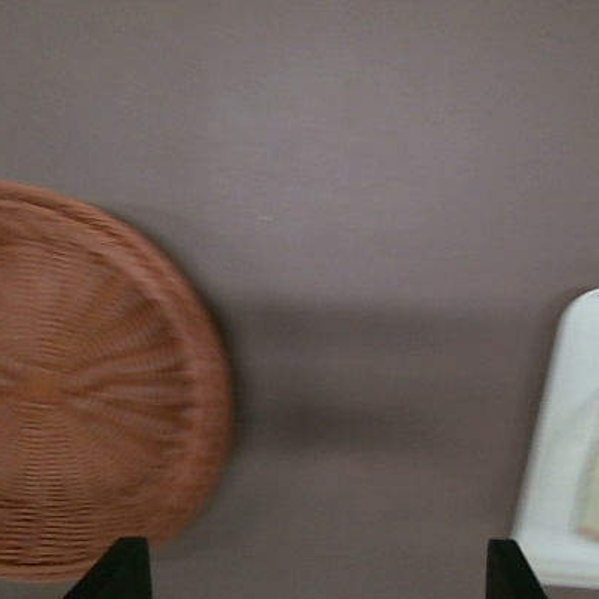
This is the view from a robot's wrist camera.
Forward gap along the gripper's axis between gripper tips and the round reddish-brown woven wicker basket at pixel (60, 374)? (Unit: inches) 11.2 in
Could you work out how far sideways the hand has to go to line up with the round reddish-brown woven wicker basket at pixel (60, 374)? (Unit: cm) Left: 22.3 cm
